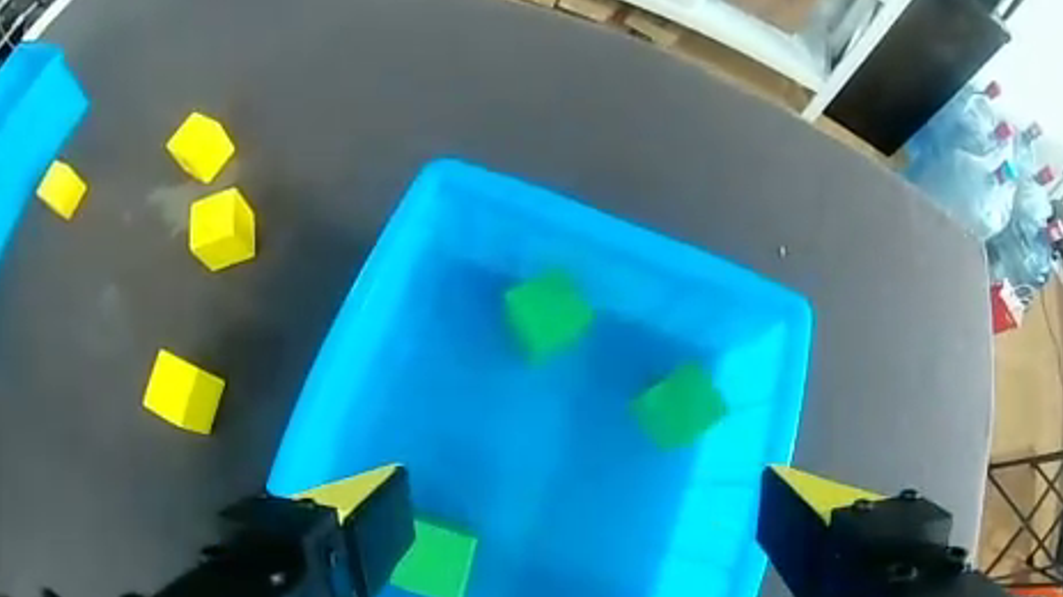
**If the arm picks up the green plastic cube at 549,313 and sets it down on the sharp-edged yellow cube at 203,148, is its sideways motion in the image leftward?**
yes

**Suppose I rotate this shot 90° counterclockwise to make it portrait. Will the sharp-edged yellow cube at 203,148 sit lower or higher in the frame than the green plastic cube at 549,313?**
lower

